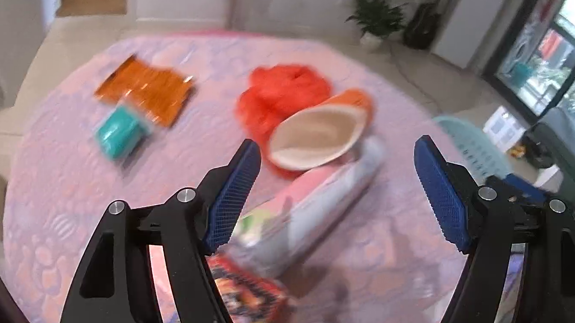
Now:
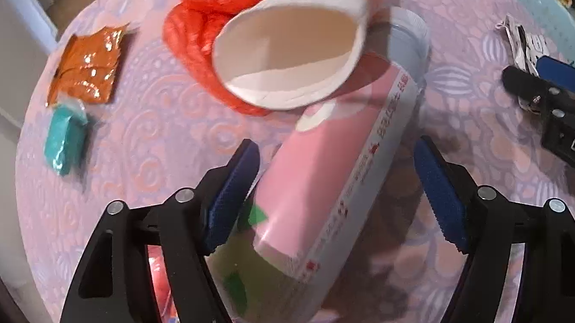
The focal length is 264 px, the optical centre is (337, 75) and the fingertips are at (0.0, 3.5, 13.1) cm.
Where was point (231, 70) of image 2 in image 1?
[279, 145]
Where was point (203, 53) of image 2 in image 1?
[261, 129]
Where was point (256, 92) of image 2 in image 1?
[287, 159]
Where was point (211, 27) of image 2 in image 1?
[269, 117]
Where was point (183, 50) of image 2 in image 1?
[250, 123]
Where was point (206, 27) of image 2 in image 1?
[266, 114]
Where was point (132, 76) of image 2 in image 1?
[192, 119]
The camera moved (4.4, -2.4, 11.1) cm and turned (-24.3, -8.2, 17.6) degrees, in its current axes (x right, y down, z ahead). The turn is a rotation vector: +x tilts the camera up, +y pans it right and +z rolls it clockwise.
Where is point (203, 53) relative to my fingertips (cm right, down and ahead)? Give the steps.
Match in image 1: (261, 129)
Lens distortion: too large to triangulate
Estimated depth ≈ 13.7 cm
Right of the camera ≈ -7.7 cm
Down from the camera ≈ -1.3 cm
Offset = (right, down, depth) − fingertips = (-7.7, -1.3, 13.7) − (0.0, 3.5, 13.1) = (-7.7, -4.8, 0.6) cm
Between the fingers? no
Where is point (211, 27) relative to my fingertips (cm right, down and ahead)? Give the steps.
Match in image 1: (269, 117)
Lens distortion: too large to triangulate
Estimated depth ≈ 14.4 cm
Right of the camera ≈ -7.6 cm
Down from the camera ≈ -2.9 cm
Offset = (right, down, depth) − fingertips = (-7.6, -2.9, 14.4) − (0.0, 3.5, 13.1) = (-7.6, -6.4, 1.3) cm
Between the fingers? no
